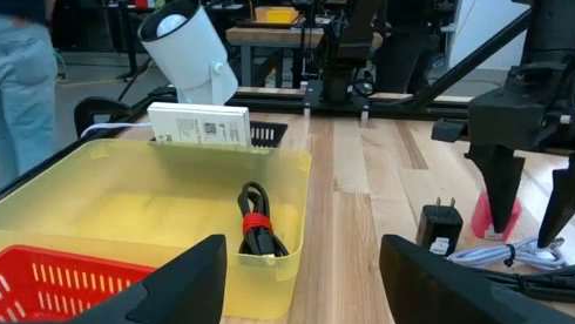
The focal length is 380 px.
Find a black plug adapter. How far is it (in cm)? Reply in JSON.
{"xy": [440, 225], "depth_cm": 34.9}
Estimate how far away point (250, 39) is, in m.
1.918
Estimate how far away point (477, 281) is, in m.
0.075
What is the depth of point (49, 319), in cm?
28.1
